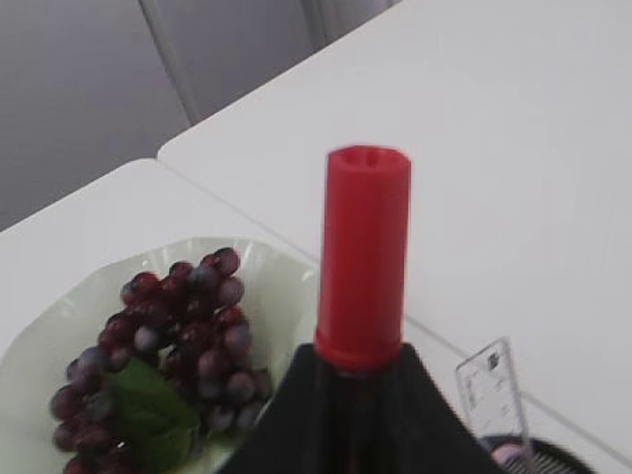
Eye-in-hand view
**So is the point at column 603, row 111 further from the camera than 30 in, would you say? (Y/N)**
N

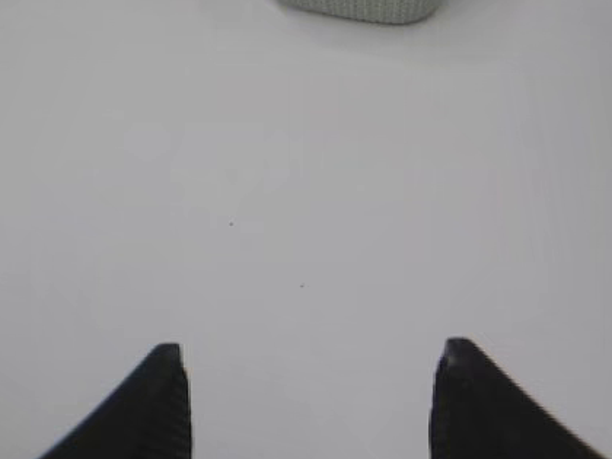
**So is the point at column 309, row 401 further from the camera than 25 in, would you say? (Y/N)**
N

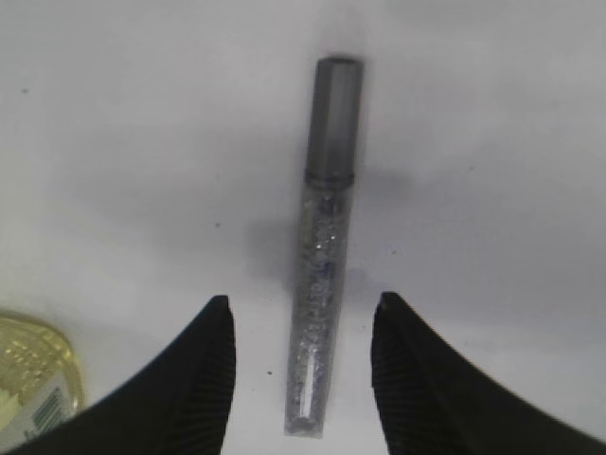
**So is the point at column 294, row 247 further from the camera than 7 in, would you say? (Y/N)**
N

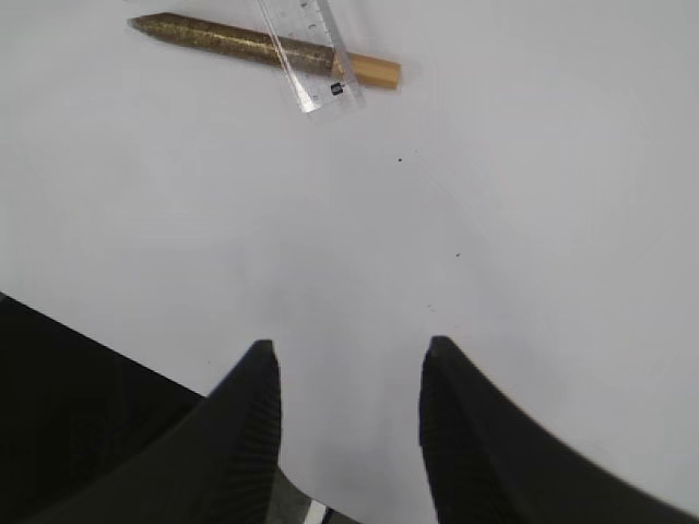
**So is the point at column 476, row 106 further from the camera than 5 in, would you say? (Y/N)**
Y

